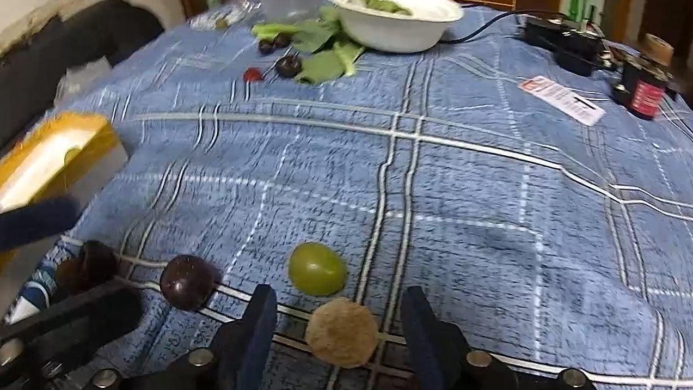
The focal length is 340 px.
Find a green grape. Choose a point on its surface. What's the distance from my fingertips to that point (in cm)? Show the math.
Where the fingertips would meet: pixel (339, 298), depth: about 12.9 cm
Green grape: pixel (316, 268), depth: about 14.4 cm
Forward = object depth - fingertip depth = 14.4 - 12.9 = 1.5 cm
Right of the fingertips: about -1.0 cm
Down from the fingertips: about -0.9 cm
Straight-line distance = sqrt(forward^2 + right^2 + down^2) = sqrt(1.5^2 + (-1.0)^2 + (-0.9)^2) = 2.0 cm
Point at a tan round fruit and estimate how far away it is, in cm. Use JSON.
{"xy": [341, 334], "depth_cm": 12.5}
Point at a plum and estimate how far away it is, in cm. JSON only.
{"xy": [184, 281], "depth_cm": 14.1}
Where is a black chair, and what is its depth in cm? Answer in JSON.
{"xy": [85, 36], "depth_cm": 84.1}
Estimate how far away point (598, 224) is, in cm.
15.8
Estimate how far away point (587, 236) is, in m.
0.154
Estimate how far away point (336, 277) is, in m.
0.145
